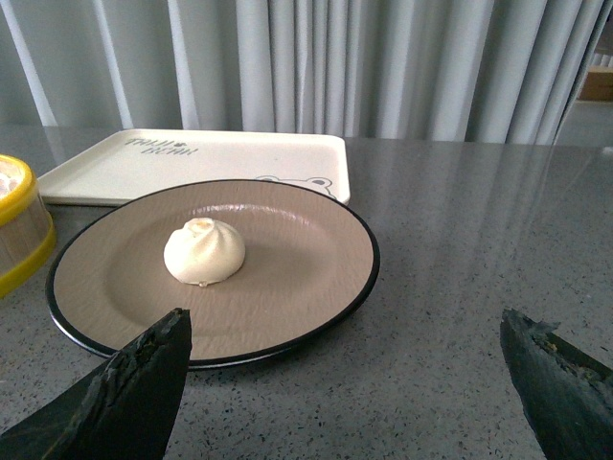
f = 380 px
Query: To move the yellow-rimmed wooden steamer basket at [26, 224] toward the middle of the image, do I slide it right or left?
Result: Right.
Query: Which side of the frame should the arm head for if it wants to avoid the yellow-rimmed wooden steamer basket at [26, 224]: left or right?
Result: Right.
